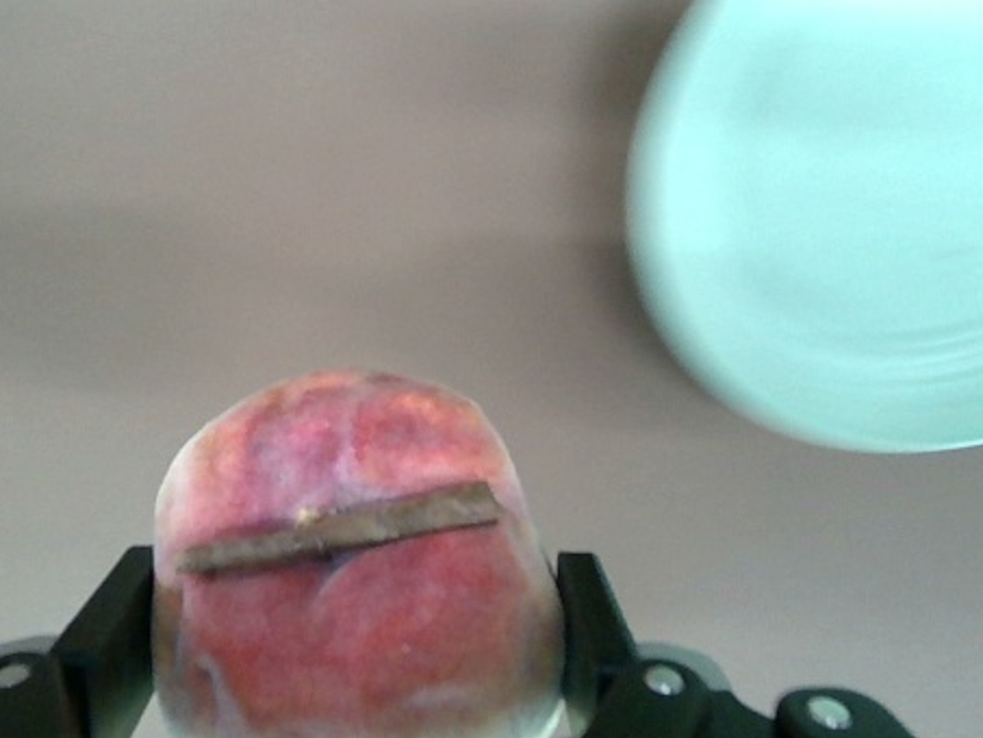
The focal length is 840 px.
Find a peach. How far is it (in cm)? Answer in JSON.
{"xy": [391, 667], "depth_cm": 11.8}
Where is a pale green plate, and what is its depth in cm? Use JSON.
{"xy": [869, 194], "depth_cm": 30.3}
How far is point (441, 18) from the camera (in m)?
0.286
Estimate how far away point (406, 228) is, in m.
0.318
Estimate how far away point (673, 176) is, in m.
0.291
